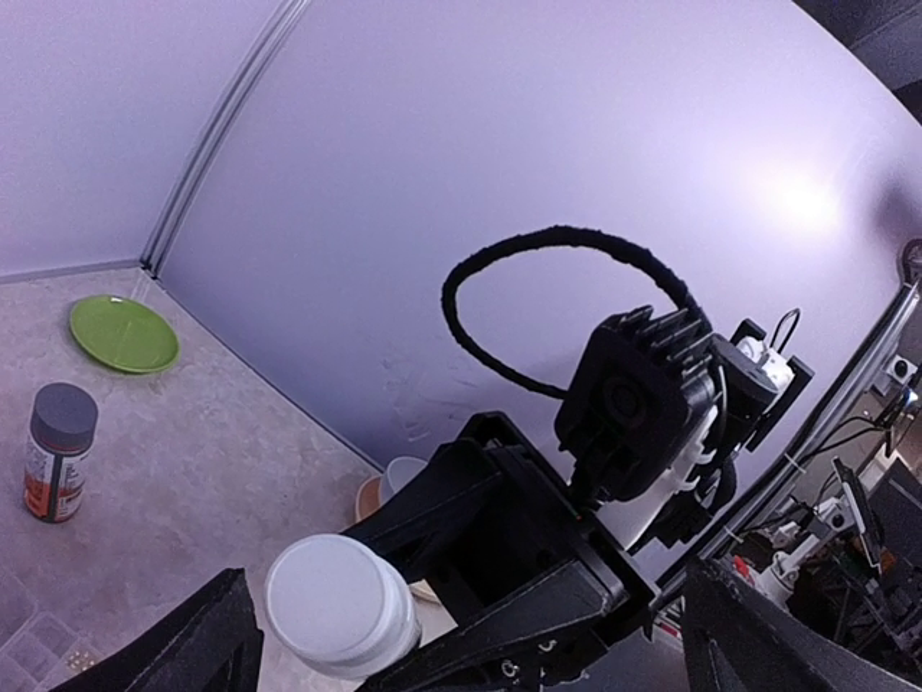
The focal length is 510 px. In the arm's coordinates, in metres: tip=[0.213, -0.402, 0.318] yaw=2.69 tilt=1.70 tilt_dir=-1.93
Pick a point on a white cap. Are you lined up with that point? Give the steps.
White cap: at (337, 604)
Going straight down, the gripper lands at: (401, 664)
Error right in the picture ≈ -0.021 m
Error up in the picture ≈ -0.002 m
Picture right, in the arm's axes = (cos(yaw), sin(yaw)) = (cos(2.69), sin(2.69)) = (-0.900, 0.436)
Picture up, in the arm's axes = (-sin(yaw), cos(yaw)) = (-0.436, -0.900)
Move = error right * picture right + error up * picture up = -0.021 * (-0.900, 0.436) + (-0.002) * (-0.436, -0.900) = (0.020, -0.007) m
Goal = tip + move = (0.213, -0.402) + (0.020, -0.007) = (0.233, -0.409) m
Distance to move = sqrt(0.020^2 + (-0.007)^2) = 0.021 m
Lined up (within 0.02 m)? 0.021 >= 0.02, so no
